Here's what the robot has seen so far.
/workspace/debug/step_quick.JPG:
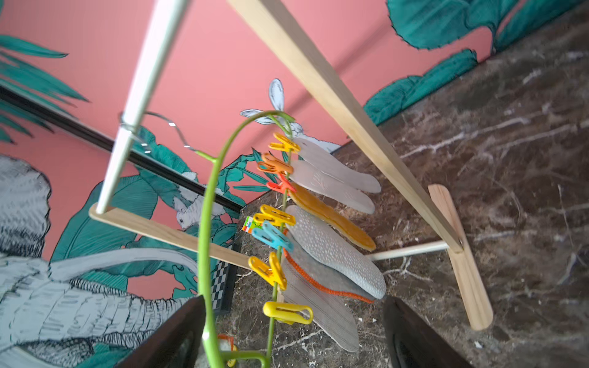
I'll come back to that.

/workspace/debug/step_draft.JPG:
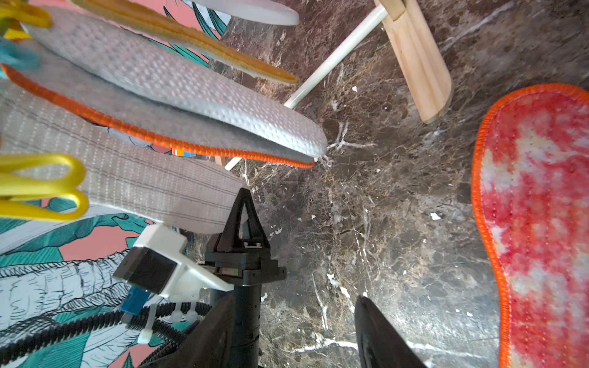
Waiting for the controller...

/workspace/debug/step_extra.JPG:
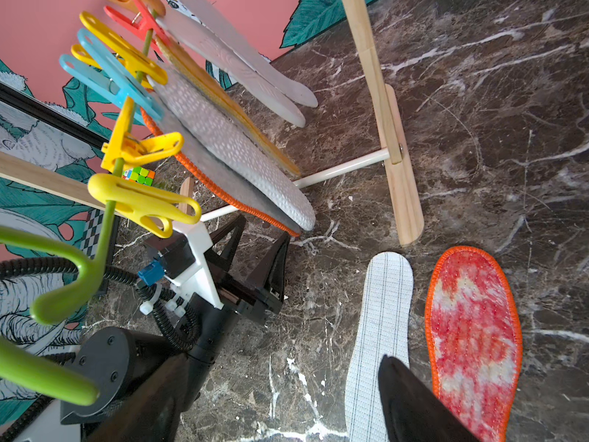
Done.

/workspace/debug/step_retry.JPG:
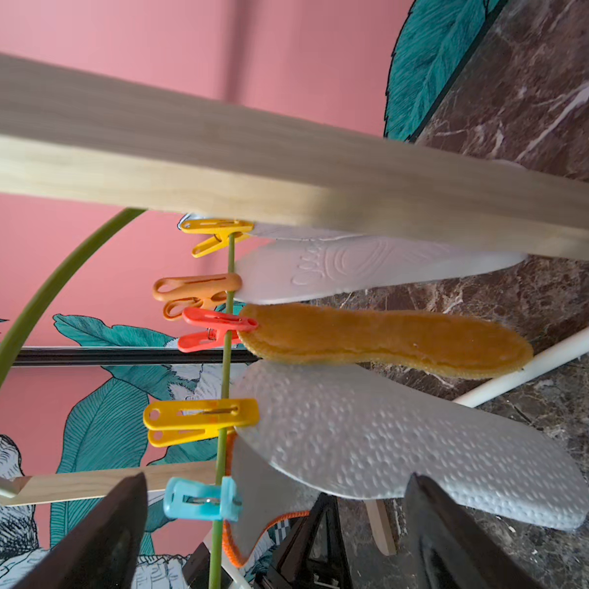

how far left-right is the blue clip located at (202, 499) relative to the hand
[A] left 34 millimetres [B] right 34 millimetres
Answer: A
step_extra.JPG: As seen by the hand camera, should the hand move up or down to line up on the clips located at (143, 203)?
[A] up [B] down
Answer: A
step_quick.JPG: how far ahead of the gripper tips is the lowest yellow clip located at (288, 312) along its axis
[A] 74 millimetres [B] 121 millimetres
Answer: A
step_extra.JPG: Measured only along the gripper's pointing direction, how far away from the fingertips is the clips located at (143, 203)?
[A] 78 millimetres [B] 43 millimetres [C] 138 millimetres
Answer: A
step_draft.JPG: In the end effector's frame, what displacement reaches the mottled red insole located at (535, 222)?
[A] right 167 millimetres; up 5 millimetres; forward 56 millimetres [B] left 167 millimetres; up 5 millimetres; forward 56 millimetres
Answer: A
